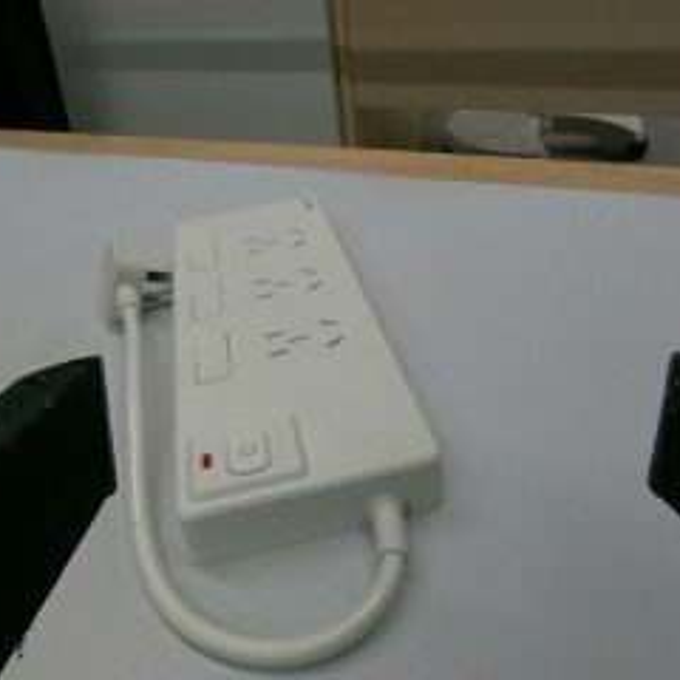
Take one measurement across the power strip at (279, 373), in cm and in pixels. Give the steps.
Physical size ≈ 8.4 cm
Opposite edges: (178, 397), (390, 347)
Size in pixels = √((390 - 178)² + (397 - 347)²) = 218 px
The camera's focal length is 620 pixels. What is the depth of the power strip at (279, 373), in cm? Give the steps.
Depth = focal length · physical size / size in pixels = 620 · 8.4 / 218 = 23.9 cm
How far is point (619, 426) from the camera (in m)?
0.23
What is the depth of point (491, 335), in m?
0.28
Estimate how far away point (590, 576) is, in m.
0.18
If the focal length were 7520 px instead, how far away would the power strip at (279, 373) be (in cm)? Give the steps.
Depth = focal length · physical size / size in pixels = 7520 · 8.4 / 218 = 289.8 cm
